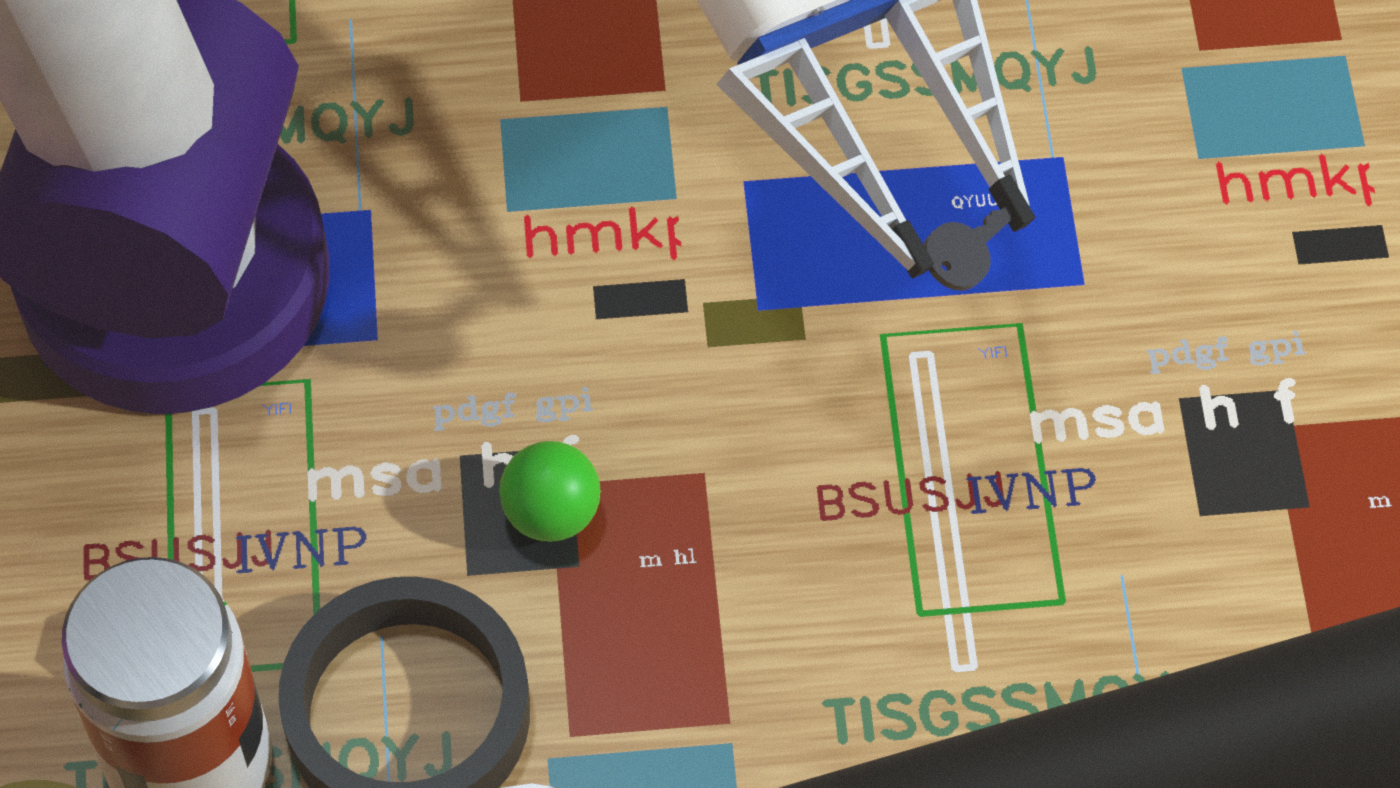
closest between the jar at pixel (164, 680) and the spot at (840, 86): jar at pixel (164, 680)
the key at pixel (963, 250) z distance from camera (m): 1.25
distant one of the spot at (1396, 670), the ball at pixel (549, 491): ball at pixel (549, 491)
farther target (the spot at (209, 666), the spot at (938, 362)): spot at (938, 362)
